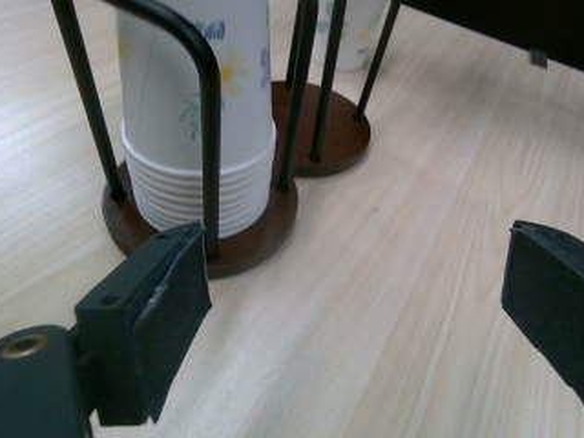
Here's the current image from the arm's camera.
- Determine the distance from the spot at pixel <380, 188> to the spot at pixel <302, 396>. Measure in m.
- 0.149 meters.
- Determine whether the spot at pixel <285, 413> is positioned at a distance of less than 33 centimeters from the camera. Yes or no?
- Yes.
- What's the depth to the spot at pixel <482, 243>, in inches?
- 9.6 inches.
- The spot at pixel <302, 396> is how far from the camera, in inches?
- 6.7 inches.
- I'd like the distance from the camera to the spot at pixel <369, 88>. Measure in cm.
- 28.2 centimeters.
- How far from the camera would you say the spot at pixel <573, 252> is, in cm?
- 7.3 centimeters.
